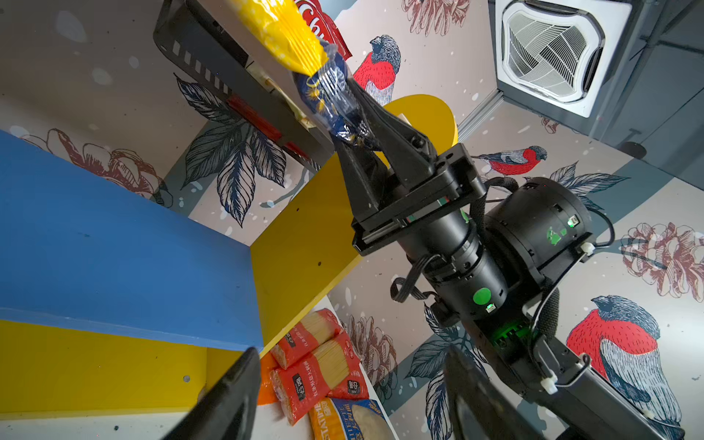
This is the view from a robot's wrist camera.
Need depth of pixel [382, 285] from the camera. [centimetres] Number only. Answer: 90.9
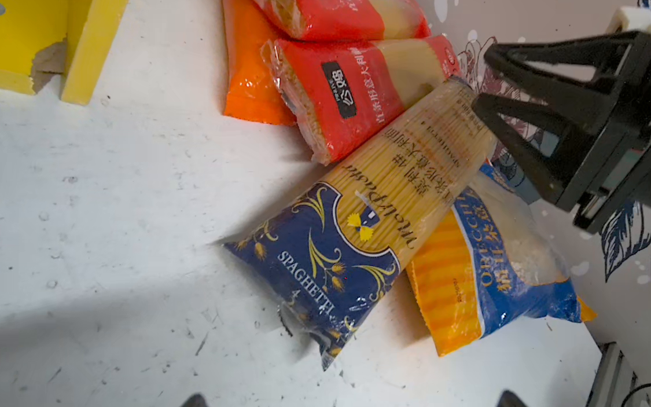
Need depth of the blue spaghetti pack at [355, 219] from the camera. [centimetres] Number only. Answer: 23.9
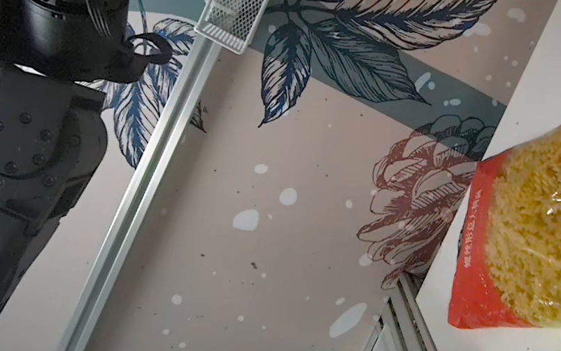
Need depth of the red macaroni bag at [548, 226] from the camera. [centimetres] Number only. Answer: 35.1
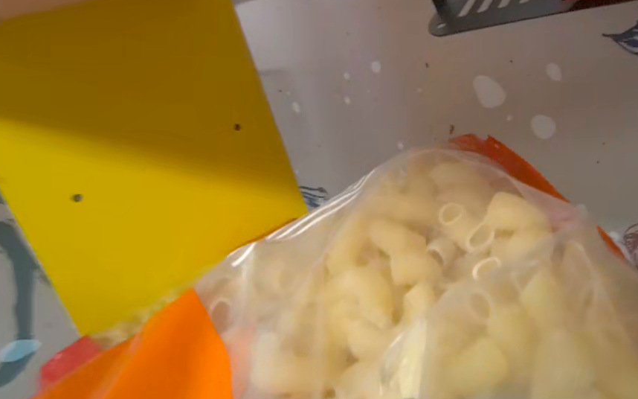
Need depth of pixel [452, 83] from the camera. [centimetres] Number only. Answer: 47.5
